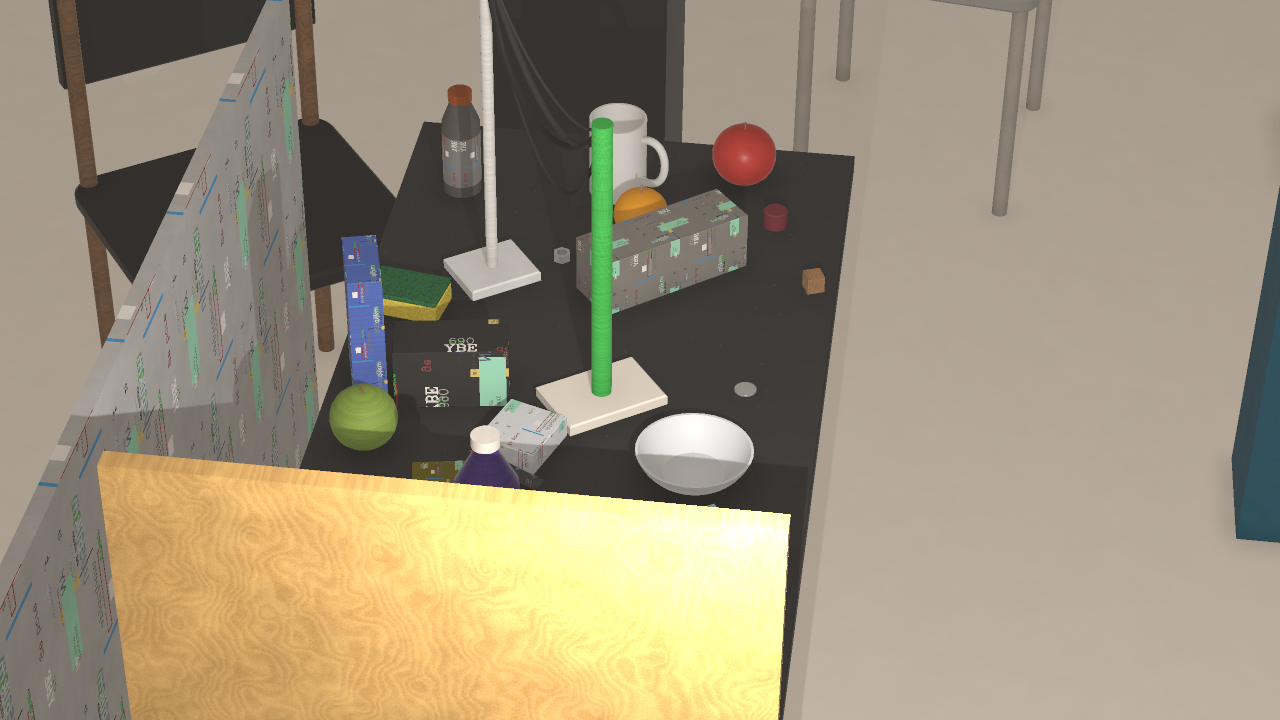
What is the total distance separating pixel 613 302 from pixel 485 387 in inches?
9.07

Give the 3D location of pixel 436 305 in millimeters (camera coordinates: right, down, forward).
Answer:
(-239, -64, 3323)

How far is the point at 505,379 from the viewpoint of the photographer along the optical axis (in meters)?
3.192

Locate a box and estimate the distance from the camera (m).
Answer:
(669, 249), 3.352 m

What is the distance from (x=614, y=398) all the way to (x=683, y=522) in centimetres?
87.8

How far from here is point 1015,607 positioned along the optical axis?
4363 millimetres

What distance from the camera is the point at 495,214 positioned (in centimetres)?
336.2

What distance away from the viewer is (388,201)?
4414mm

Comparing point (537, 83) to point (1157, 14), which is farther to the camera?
point (1157, 14)

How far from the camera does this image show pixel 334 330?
4914 millimetres

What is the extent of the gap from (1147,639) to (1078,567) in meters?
0.185

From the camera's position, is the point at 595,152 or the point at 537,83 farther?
the point at 537,83

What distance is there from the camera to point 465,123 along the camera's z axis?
349.0 centimetres

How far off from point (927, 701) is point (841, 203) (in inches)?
38.20

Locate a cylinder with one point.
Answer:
(775, 217)

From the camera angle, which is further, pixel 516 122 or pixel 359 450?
pixel 516 122

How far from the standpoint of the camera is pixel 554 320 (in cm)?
334.7

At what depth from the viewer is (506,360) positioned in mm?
3176

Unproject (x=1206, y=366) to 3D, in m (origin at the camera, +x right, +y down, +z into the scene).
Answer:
(0.974, 0.011, 4.858)
